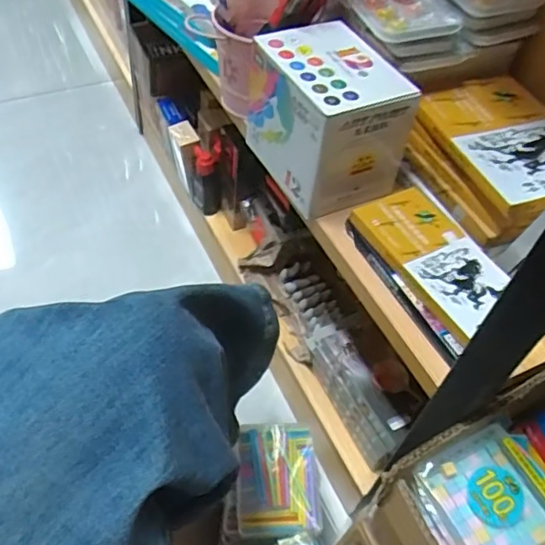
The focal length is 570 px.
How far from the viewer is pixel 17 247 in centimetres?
103.6

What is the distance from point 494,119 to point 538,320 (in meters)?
0.321

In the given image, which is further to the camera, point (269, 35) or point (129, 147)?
point (129, 147)

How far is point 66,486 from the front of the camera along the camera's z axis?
32.2 cm

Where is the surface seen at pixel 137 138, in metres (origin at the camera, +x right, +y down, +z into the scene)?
(-0.284, -0.282, 1.205)

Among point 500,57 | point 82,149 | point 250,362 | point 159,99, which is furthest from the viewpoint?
point 82,149

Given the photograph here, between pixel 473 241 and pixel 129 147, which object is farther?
pixel 129 147

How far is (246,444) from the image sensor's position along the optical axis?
632 mm

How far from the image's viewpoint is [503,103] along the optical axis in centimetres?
63.9

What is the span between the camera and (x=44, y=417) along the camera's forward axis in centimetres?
32.2

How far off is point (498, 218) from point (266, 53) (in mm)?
281

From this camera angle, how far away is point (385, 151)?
1.948 feet

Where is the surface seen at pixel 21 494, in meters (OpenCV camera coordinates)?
(-0.137, 0.121, 0.313)

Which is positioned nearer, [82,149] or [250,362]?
[250,362]

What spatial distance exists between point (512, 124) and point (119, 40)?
1.010 m

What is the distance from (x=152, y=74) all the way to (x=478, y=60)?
61.5 centimetres

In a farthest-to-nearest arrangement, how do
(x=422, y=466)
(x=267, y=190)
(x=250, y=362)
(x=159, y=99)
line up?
(x=159, y=99) → (x=267, y=190) → (x=250, y=362) → (x=422, y=466)

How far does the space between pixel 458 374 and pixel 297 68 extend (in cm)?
32.9

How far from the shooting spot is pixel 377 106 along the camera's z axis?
535 mm

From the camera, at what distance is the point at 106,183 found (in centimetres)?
111.7

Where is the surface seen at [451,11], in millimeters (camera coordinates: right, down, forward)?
(190, -277, 608)

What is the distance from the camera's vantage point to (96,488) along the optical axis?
0.326 metres

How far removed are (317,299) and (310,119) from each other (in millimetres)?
366
